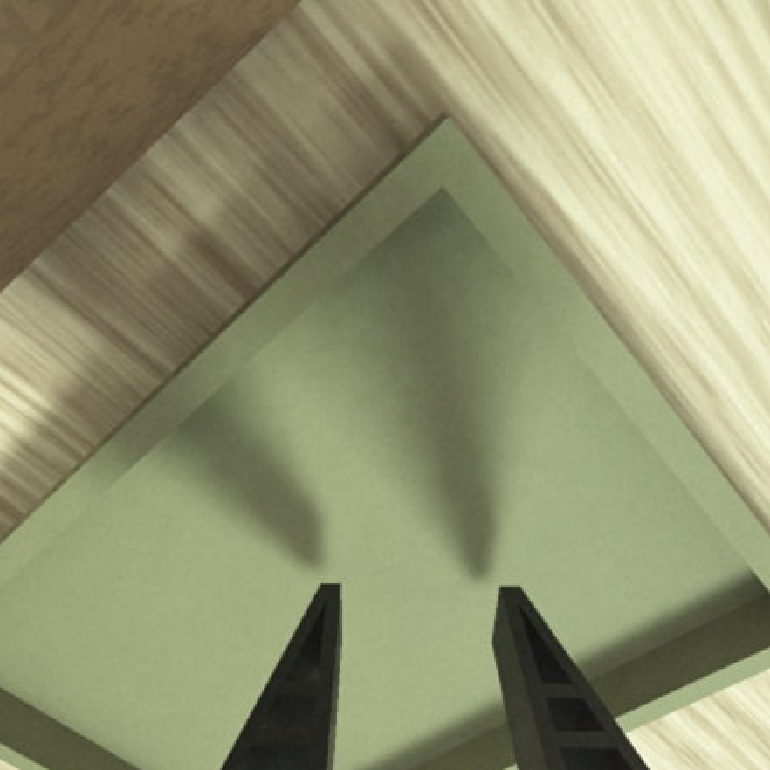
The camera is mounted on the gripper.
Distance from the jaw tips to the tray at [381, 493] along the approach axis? About 1.1 centimetres.
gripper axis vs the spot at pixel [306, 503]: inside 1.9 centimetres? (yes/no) No.
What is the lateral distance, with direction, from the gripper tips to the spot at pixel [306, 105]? Around 1.9 centimetres to the left.
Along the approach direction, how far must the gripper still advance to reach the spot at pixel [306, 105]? 1.2 centimetres in the pointing direction.
